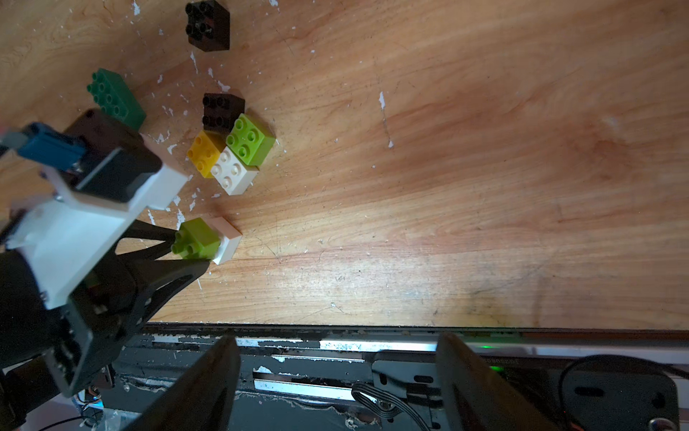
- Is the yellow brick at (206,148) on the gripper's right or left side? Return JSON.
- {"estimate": "left"}
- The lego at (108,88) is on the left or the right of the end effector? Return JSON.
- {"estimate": "left"}
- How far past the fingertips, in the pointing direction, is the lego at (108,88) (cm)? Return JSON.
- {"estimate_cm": 22.7}
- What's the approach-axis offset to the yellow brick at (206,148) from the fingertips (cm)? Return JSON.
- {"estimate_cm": 17.0}
